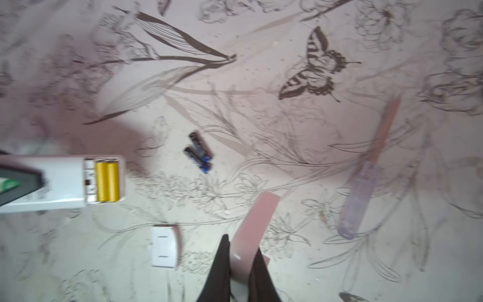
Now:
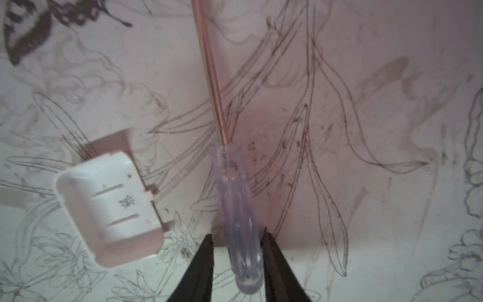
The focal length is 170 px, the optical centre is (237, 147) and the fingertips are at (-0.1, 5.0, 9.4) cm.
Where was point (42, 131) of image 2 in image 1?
[276, 127]
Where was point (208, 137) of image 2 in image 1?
[359, 158]
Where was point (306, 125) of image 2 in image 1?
[416, 171]
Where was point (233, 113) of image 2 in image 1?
[377, 152]
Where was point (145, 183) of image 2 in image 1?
[315, 168]
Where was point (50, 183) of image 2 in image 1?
[266, 150]
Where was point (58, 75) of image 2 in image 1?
[296, 109]
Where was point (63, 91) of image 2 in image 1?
[295, 115]
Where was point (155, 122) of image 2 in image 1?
[333, 142]
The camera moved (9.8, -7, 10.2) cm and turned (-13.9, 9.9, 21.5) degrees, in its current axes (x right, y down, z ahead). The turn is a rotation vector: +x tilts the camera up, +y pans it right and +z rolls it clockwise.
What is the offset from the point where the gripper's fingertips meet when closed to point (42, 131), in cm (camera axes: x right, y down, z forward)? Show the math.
Same point in image 1: (276, 127)
Lens distortion: small
With the camera's turn undone = (276, 127) rotated by (13.9, -9.9, -21.5) degrees = (230, 76)
Parallax in x = 230 − 42 = 188 px
Pixels from centre = 230 − 237 = -7 px
Depth = (focal length × move right − pixels from centre × move ahead) ÷ parallax = (170 × 9.8 − (-7) × 10.2) ÷ 188 = (1666 − (-71.4)) ÷ 188 = 1737.4 ÷ 188 = 9.2 cm
Right of the camera = (x − centre x) × depth ÷ focal length = (42 − 237) × 9.2 ÷ 170 = -10.6 cm
Down from the camera = (y − centre y) × depth ÷ focal length = (131 − 147) × 9.2 ÷ 170 = -0.9 cm
From the fingertips = (right, down, depth) − fingertips = (-10.6, -0.9, 9.2) − (-0.1, 5.0, 9.4) = (-10.5, -5.9, -0.2) cm
Would closing now pinch that exact spot? no
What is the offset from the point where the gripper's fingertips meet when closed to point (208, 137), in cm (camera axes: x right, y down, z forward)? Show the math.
Same point in image 1: (359, 158)
Lens distortion: small
With the camera's turn undone = (359, 158) rotated by (13.9, -9.9, -21.5) degrees = (312, 80)
Parallax in x = 312 − 208 = 104 px
Pixels from centre = 312 − 237 = 75 px
Depth = (focal length × move right − pixels from centre × move ahead) ÷ parallax = (170 × 9.8 − 75 × 10.2) ÷ 104 = (1666 − 765) ÷ 104 = 901 ÷ 104 = 8.7 cm
Right of the camera = (x − centre x) × depth ÷ focal length = (208 − 237) × 8.7 ÷ 170 = -1.5 cm
Down from the camera = (y − centre y) × depth ÷ focal length = (137 − 147) × 8.7 ÷ 170 = -0.5 cm
From the fingertips = (right, down, depth) − fingertips = (-1.5, -0.5, 8.7) − (-0.1, 5.0, 9.4) = (-1.4, -5.5, -0.7) cm
Would closing now pinch that exact spot? no
